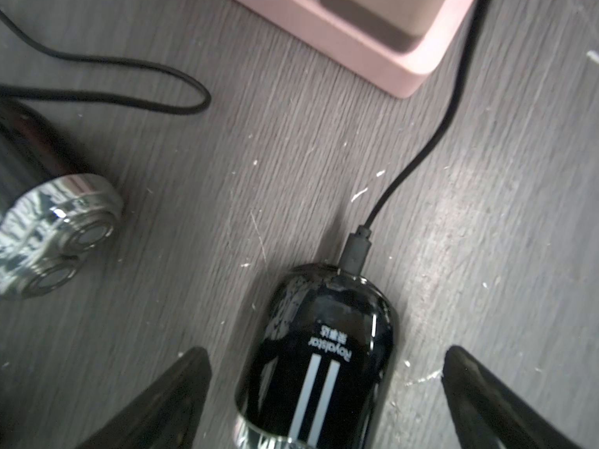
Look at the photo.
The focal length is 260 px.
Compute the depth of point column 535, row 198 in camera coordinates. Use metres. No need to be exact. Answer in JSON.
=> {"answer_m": 0.11}
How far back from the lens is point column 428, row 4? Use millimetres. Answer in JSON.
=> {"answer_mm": 73}
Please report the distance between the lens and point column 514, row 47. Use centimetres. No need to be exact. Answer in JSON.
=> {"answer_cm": 11}
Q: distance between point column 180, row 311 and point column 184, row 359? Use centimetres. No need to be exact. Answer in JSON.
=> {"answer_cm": 4}
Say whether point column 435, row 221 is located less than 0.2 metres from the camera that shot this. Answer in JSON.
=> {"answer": true}
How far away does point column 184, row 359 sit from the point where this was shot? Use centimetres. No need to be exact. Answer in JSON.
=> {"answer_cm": 9}
